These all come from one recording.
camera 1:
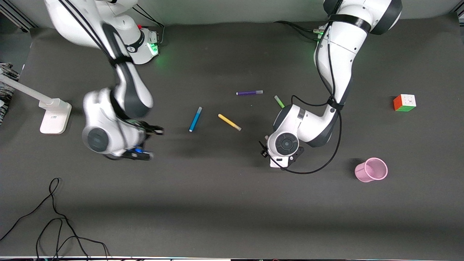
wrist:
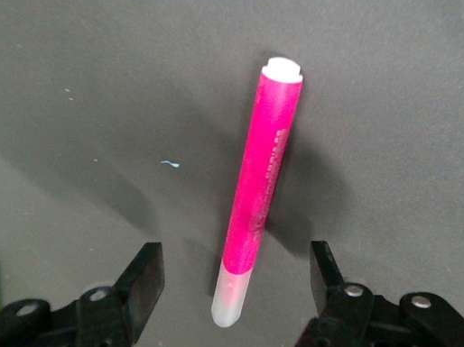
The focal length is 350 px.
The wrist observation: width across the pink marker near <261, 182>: 1.5 cm
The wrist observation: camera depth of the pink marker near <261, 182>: 13.9 cm
